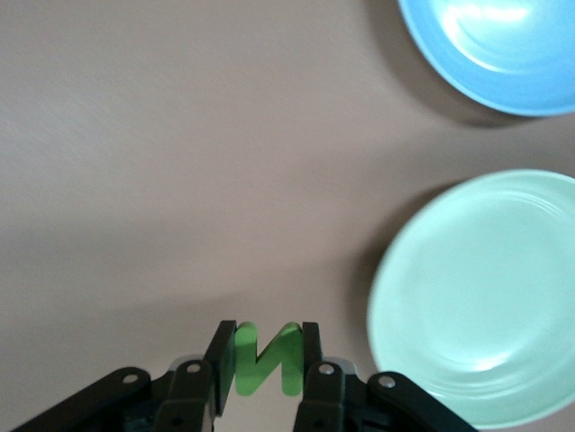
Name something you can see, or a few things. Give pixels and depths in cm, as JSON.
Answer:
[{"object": "blue plate", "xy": [503, 53], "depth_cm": 22.8}, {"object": "green plate", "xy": [482, 297], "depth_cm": 26.7}, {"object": "green letter", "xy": [266, 357], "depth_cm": 15.3}]

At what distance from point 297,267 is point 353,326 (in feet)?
0.217

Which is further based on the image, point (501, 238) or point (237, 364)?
point (501, 238)

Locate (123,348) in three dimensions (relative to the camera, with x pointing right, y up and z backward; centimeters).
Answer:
(-12.7, -9.8, -26.4)

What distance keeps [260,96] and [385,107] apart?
85mm

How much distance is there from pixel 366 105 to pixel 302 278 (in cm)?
13.1

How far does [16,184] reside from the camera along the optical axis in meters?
0.234

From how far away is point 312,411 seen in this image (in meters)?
0.089

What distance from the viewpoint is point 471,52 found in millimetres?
226

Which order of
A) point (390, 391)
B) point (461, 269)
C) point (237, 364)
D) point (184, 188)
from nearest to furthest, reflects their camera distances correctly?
point (390, 391)
point (237, 364)
point (184, 188)
point (461, 269)

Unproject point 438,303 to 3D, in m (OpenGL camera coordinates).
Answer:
(0.114, -0.064, -0.266)

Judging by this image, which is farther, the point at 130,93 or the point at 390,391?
the point at 130,93

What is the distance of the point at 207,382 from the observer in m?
0.110

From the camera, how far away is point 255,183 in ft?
0.798

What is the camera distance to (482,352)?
0.912 feet

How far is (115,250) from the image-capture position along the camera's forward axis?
0.248 m

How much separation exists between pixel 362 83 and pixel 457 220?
0.118 meters

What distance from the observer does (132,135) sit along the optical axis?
0.759 ft
